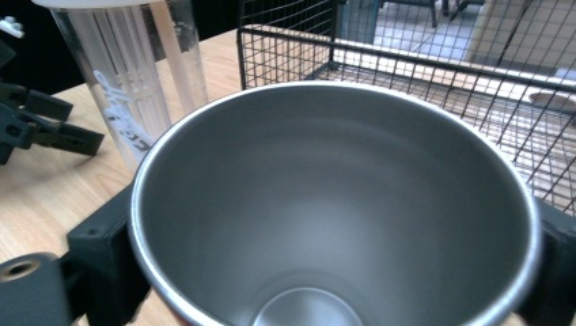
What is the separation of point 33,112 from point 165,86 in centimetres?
23.6

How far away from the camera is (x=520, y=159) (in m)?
0.281

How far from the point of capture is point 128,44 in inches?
6.11

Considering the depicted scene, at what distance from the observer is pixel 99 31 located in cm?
14.8

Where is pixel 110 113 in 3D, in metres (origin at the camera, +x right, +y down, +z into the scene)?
(-0.107, -0.031, 0.178)

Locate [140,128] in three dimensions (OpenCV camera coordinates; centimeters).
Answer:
(-9.1, -2.2, 18.3)

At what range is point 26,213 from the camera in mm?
233

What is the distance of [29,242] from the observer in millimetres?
213

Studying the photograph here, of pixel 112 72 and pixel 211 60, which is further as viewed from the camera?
pixel 211 60

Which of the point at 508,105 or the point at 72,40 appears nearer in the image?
the point at 72,40

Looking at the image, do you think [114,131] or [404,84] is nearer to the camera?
[114,131]

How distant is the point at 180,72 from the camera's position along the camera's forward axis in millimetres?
178

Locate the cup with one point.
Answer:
(333, 204)

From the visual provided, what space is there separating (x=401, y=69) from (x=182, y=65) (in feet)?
1.220

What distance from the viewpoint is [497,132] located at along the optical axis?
0.315 metres

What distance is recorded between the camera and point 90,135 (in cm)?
26.9

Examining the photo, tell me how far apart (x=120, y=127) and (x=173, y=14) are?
7.6 centimetres

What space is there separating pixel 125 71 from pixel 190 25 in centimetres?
4.7
